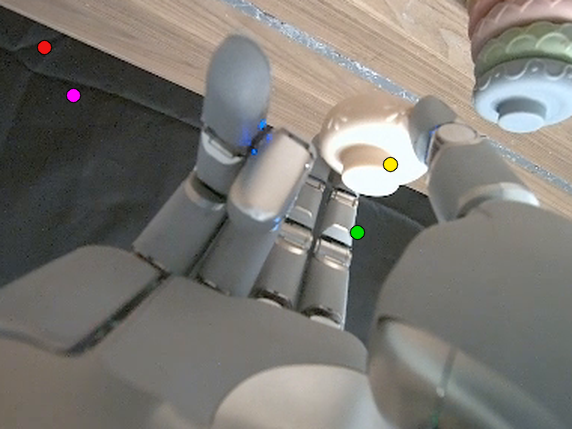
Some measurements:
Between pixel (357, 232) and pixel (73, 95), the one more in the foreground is pixel (73, 95).
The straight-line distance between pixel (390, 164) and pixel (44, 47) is 564 mm.
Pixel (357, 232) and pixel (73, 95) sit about 516 mm from each other.
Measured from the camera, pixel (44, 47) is 494 mm away.
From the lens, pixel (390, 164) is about 132 mm away.
